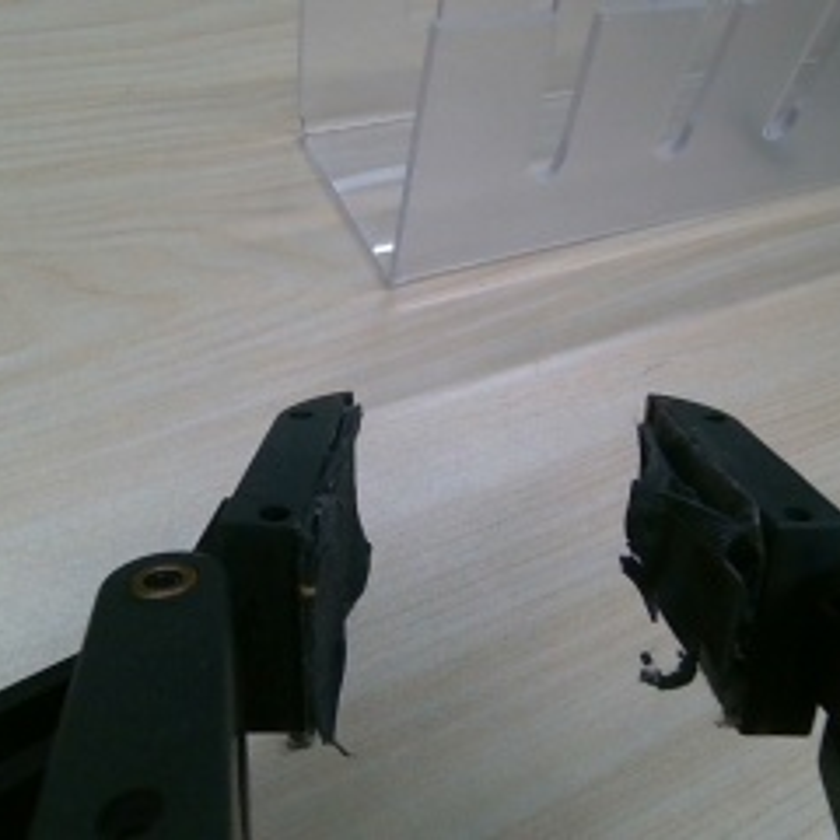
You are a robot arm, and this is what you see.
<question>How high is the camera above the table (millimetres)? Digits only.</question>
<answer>139</answer>
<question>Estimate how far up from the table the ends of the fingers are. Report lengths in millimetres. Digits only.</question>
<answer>45</answer>
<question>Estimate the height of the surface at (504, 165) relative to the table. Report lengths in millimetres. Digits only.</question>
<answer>37</answer>
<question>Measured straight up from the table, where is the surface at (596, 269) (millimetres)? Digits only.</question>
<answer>0</answer>
